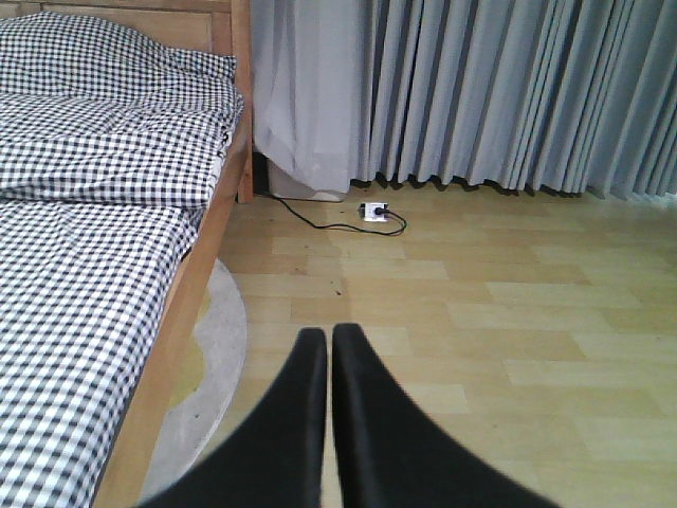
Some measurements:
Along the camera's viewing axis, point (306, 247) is 193.0 centimetres out.
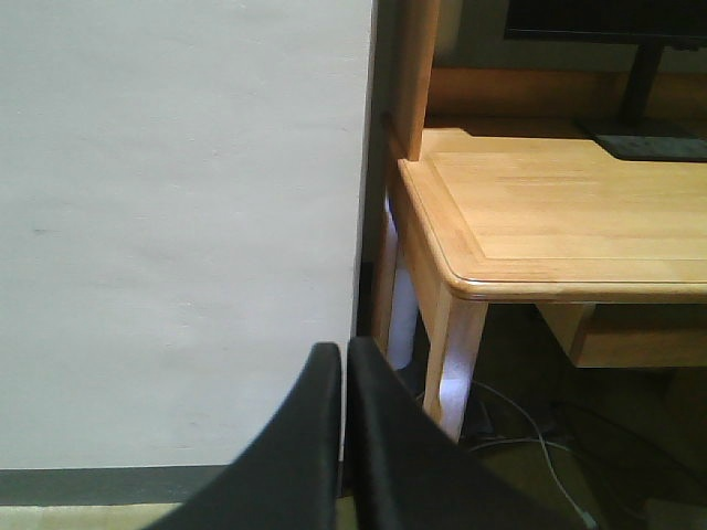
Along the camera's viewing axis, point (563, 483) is 117.8 centimetres out.
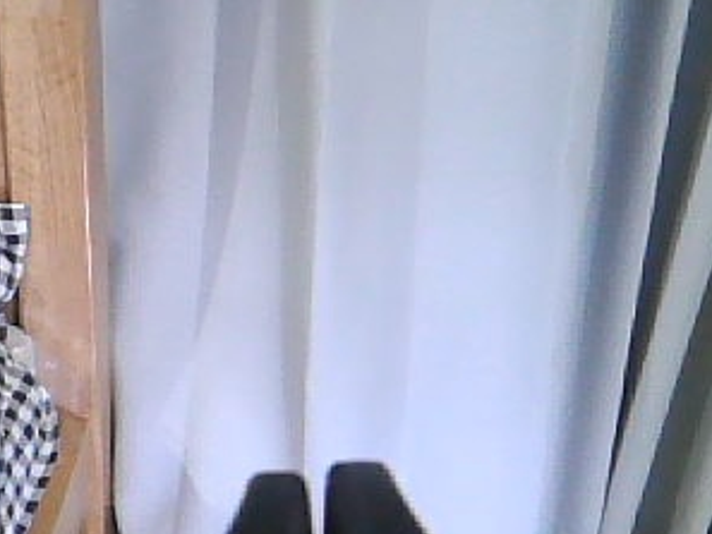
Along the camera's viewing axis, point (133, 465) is 106.1 centimetres out.
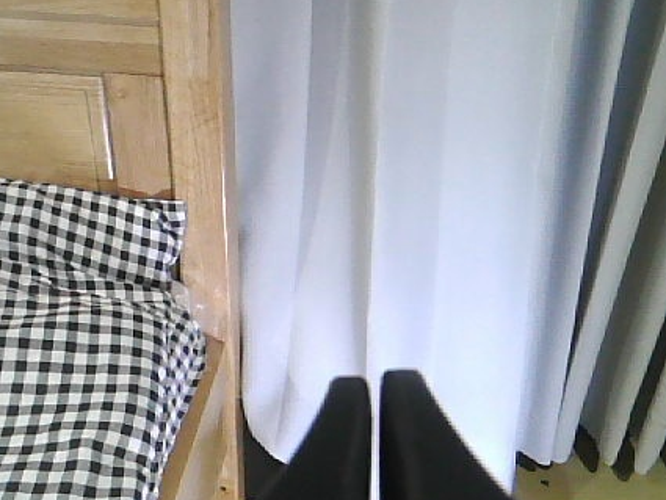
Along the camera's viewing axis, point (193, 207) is 90.9 centimetres out.
